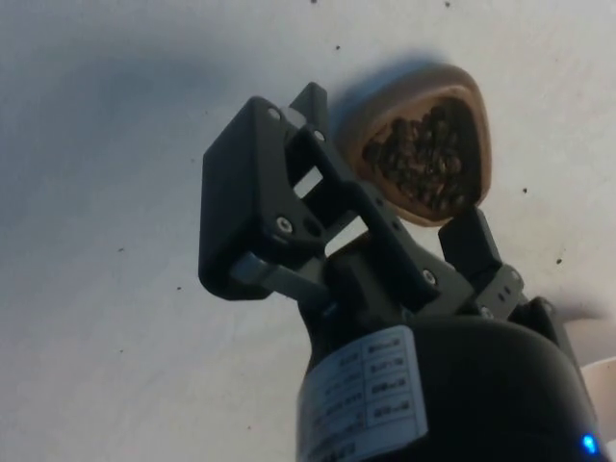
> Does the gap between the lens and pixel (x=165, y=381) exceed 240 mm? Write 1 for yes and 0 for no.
1
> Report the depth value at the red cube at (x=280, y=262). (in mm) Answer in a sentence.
I can't see the red cube here.
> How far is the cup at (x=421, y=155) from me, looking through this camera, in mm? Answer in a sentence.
I'd say 306 mm.
